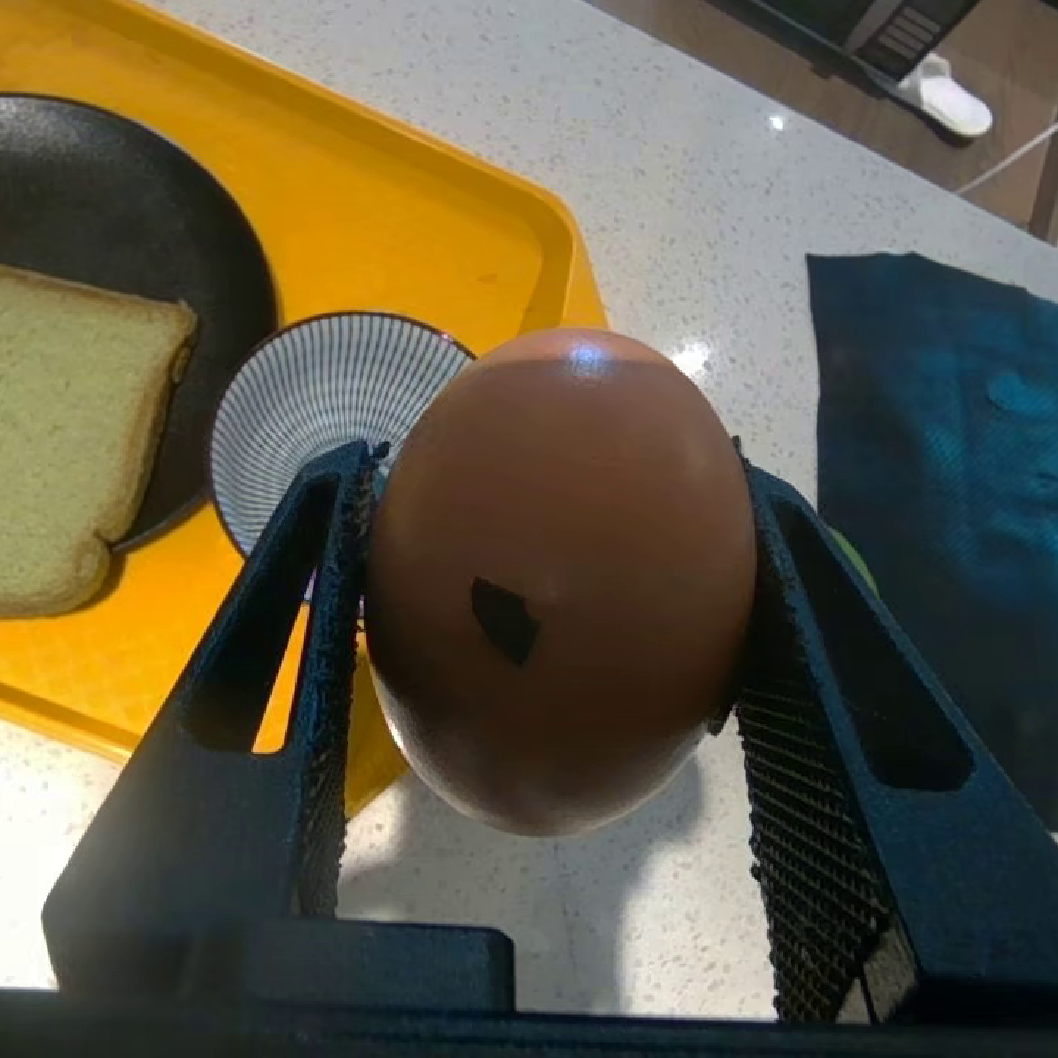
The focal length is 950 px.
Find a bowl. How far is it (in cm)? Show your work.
Location: (312, 397)
Edges: (212, 477), (433, 329)
Span in pixels = √((433 - 212)² + (477 - 329)²) = 266 px
Real span ≈ 10.0 cm
Distance from the camera = focal length · real span / span in pixels = 950 · 10.0 / 266 = 35.7 cm
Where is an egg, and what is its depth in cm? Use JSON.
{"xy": [562, 572], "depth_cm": 9.0}
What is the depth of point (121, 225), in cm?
39.0
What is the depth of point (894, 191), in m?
0.501
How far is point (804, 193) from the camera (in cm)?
48.8
